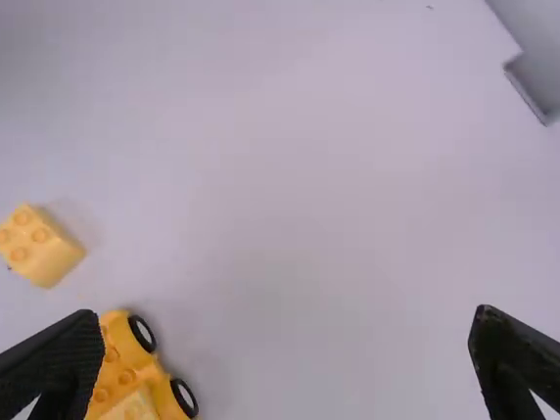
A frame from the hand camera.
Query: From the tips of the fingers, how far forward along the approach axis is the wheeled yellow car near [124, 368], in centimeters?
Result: Looks like 8.5 centimeters.
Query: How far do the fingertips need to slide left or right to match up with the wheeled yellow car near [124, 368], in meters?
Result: My estimate is 0.093 meters to the left.
